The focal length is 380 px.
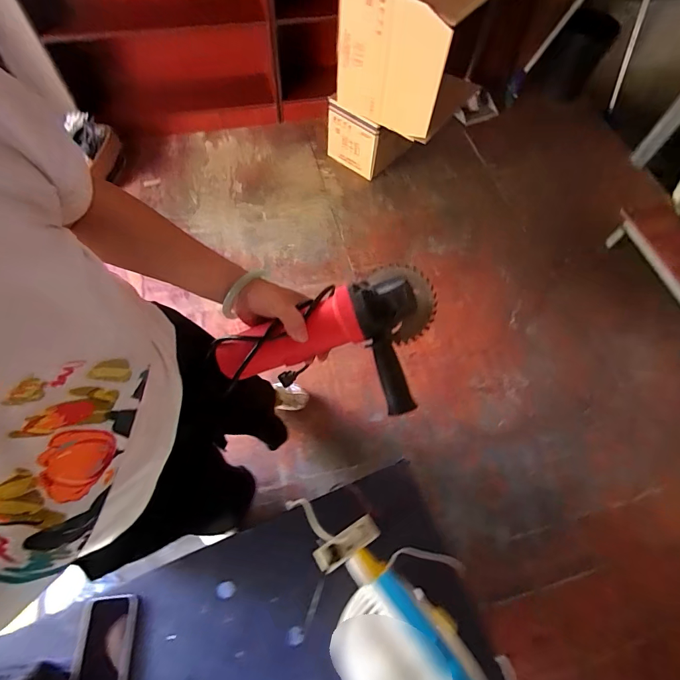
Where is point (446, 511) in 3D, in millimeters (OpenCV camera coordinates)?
(363, 587, 1296)

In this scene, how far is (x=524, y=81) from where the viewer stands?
221.2cm

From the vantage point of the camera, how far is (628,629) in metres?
1.206

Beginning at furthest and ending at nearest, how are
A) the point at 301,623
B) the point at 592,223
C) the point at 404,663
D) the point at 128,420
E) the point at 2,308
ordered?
1. the point at 592,223
2. the point at 301,623
3. the point at 404,663
4. the point at 128,420
5. the point at 2,308

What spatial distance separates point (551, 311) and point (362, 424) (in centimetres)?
102.7

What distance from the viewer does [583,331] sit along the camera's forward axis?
167.6cm

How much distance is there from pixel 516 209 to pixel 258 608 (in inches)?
83.41

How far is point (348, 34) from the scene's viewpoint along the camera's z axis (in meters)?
1.512

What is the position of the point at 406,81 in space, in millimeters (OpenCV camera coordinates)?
(264, -1028, 1508)

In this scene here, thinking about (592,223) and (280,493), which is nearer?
(280,493)

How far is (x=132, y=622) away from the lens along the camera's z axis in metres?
0.681

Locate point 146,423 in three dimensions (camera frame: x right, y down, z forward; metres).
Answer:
(-0.203, 0.087, 0.399)

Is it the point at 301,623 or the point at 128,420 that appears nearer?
the point at 128,420

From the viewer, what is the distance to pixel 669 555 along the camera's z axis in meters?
1.293

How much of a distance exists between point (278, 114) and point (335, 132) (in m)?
0.446

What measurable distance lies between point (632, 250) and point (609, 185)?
469 mm

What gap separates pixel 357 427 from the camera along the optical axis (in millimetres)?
1406

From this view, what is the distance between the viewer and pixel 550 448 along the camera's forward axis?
139.3 centimetres

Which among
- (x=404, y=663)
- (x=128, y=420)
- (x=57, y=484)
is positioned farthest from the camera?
(x=404, y=663)

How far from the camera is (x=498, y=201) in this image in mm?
1942

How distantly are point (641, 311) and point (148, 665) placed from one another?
2014 millimetres

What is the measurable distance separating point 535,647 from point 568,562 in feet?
0.907

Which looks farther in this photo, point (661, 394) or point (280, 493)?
point (661, 394)
